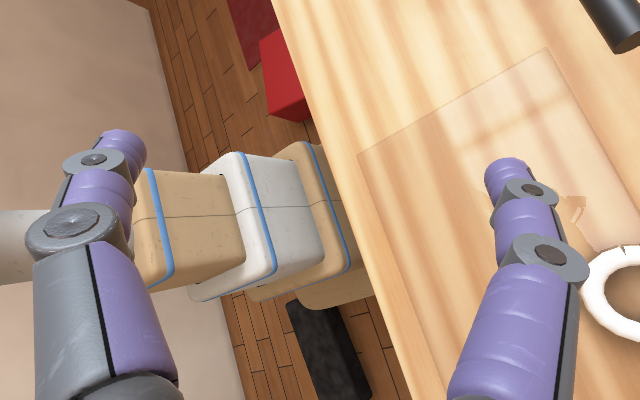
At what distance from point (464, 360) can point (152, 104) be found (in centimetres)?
212.7

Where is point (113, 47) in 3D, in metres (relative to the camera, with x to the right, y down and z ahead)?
(-1.105, -0.816, 1.842)

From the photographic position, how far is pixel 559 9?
28.6 centimetres

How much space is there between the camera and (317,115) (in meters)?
0.43

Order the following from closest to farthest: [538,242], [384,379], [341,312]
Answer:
1. [538,242]
2. [384,379]
3. [341,312]

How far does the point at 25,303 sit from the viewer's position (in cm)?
116.0

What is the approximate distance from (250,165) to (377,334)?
2.746 feet

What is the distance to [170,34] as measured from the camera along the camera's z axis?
200.8 cm

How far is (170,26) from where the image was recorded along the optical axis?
6.590ft

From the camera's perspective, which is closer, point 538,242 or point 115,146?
point 538,242

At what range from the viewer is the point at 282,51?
125.2 cm

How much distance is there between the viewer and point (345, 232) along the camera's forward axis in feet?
2.62

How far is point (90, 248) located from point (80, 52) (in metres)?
2.09

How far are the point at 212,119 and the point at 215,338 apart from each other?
108.3 cm

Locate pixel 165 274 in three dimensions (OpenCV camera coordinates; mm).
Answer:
(-233, 112, 518)

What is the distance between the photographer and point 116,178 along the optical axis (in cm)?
10.4

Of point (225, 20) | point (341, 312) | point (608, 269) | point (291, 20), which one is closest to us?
point (608, 269)

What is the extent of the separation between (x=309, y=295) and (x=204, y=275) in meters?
0.57

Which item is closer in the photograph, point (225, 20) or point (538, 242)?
point (538, 242)

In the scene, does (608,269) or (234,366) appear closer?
(608,269)

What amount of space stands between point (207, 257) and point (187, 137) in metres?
1.50

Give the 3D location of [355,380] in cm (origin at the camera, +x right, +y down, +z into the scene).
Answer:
(12.3, 62.5, 119.1)

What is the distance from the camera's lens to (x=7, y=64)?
1411 millimetres
